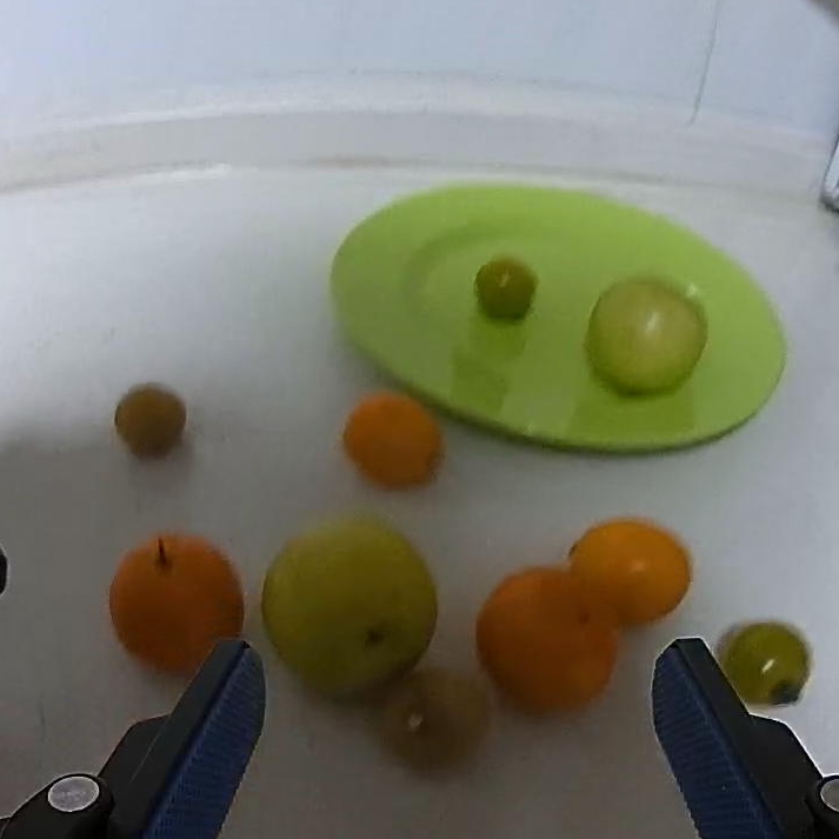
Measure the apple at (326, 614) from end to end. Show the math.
Real span ~ 4.5 cm
Endpoints: (272, 642), (425, 565)
Span in the image = sqrt((425 - 272)**2 + (642 - 565)**2) = 171 px
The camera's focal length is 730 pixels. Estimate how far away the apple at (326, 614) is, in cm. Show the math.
Depth = focal length * real span / span in the image = 730 * 4.5 / 171 = 19.2 cm
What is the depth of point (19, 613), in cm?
20.5
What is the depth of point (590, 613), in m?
0.191
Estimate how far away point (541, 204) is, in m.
0.403
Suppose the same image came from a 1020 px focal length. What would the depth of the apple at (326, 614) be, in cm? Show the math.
Depth = focal length * real span / span in the image = 1020 * 4.5 / 171 = 26.8 cm
